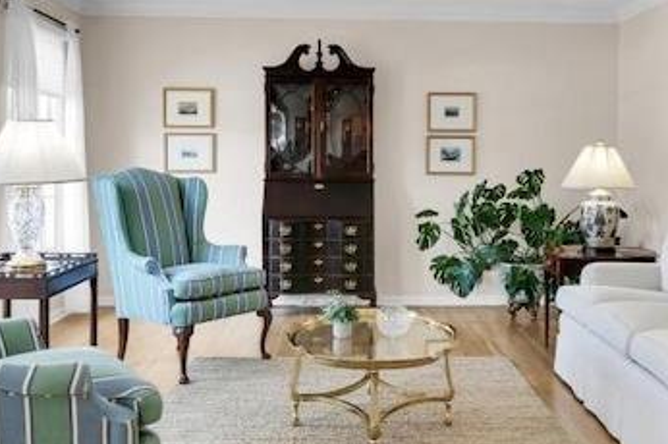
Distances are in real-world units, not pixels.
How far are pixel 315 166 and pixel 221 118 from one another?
972mm

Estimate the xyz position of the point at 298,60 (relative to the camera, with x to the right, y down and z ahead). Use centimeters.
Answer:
(-28, -130, 609)

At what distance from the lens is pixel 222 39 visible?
6352 mm

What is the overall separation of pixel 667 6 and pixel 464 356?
115 inches

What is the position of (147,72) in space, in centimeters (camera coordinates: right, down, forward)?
(-154, -125, 640)

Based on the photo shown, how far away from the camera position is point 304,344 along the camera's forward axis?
3417 millimetres

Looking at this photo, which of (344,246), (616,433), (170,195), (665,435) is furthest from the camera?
(344,246)

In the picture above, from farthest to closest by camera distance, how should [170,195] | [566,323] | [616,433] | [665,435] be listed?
[170,195], [566,323], [616,433], [665,435]

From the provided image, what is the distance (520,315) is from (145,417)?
171 inches

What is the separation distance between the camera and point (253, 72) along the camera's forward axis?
6.35 meters

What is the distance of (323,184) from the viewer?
6064mm

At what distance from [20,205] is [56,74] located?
86.3 inches

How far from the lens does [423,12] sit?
6230 mm

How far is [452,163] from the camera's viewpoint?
637 centimetres

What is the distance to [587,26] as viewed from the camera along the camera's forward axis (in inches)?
247

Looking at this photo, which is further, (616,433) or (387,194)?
(387,194)

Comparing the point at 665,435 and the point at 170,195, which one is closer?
the point at 665,435

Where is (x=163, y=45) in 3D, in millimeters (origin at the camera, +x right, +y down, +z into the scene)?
(-1411, -1473, 6381)

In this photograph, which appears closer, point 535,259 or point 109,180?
point 109,180

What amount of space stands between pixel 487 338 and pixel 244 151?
2572 millimetres

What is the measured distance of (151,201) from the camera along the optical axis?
15.8ft

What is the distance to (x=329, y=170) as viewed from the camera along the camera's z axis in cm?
604

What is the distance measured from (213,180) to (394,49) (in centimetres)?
188
